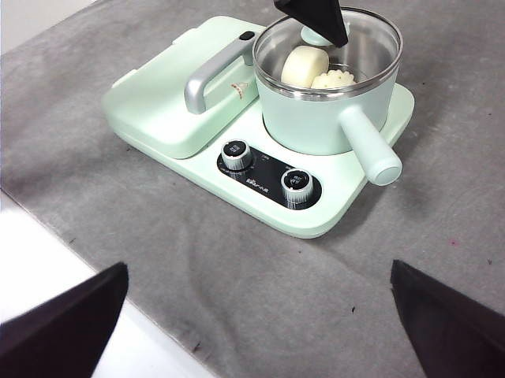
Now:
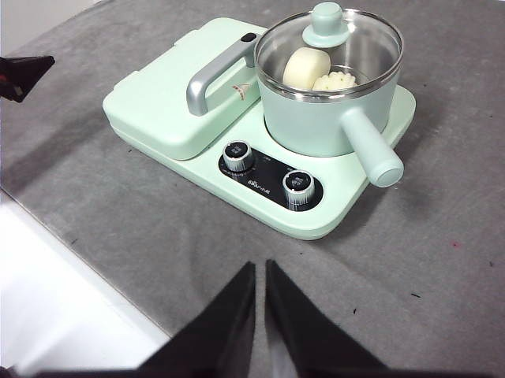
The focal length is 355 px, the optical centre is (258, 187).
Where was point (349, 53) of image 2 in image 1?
[348, 52]
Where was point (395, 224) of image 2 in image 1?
[394, 223]
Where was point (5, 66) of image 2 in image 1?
moved
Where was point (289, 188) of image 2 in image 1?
[288, 187]
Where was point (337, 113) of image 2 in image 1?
[335, 111]
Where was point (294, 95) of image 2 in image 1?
[293, 94]
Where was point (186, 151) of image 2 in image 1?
[184, 150]
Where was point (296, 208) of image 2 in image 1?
[294, 206]
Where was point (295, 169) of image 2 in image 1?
[294, 168]
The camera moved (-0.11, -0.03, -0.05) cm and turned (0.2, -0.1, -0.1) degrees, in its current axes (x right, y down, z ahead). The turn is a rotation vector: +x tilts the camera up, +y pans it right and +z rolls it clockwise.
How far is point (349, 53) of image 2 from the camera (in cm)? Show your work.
In image 1: (348, 52)
Lens distortion: small
Corrected for the turn = (348, 52) rotated by (-0.2, 0.1, 0.1) degrees = (349, 54)
Parallax in y = 54 - 53 = 1 px, too small to triangulate
Depth by eye: about 41.5 cm
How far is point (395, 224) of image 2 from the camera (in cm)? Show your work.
In image 1: (394, 223)
Lens distortion: small
Corrected for the turn = (394, 223) rotated by (-0.2, 0.1, 0.1) degrees = (395, 225)
Parallax in y = 225 - 224 = 1 px, too small to triangulate
Depth by eye: about 40.7 cm
